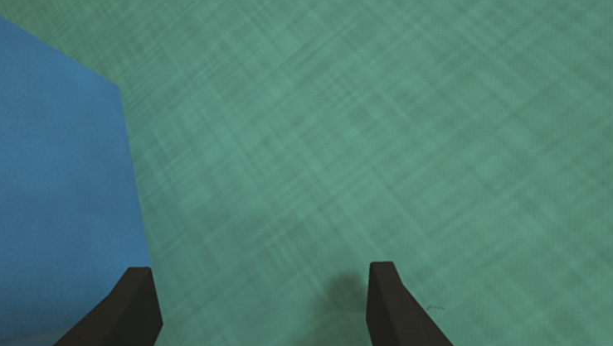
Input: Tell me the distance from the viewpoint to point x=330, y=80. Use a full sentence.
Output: The range from the camera to point x=330, y=80 is 4.9 inches.
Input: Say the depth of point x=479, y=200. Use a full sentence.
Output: The camera sees point x=479, y=200 at a depth of 4.0 inches.
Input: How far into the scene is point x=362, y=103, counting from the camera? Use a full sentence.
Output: In this image, the depth of point x=362, y=103 is roughly 4.7 inches.
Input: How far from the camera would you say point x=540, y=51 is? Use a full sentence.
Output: From the lens, point x=540, y=51 is about 4.2 inches away.
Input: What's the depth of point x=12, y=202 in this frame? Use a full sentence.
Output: From where the picture was taken, point x=12, y=202 is about 3.5 inches away.
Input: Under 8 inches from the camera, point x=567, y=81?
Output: Yep.
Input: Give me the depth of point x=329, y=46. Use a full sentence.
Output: Point x=329, y=46 is at a depth of 5.1 inches.
